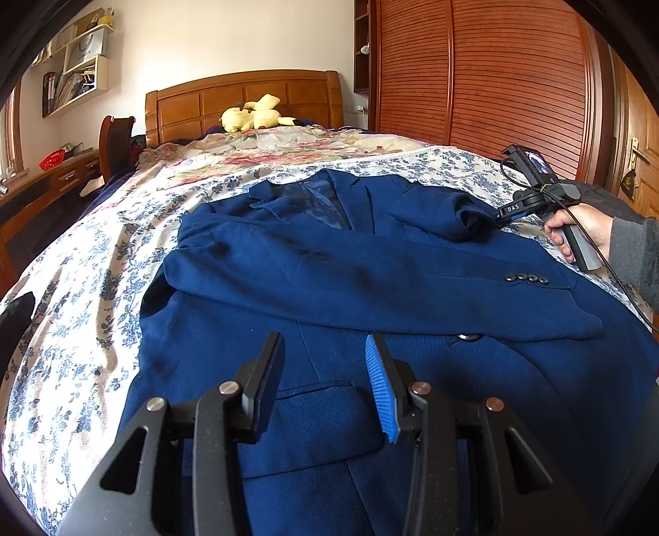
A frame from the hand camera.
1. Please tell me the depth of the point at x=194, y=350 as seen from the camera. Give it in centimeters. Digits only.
15.9
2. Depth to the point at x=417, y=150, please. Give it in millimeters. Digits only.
758
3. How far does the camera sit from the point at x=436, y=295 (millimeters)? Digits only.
202
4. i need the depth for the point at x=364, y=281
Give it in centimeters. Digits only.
20.5
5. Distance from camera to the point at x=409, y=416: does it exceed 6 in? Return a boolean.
false
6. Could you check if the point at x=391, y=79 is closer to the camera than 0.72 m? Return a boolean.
false
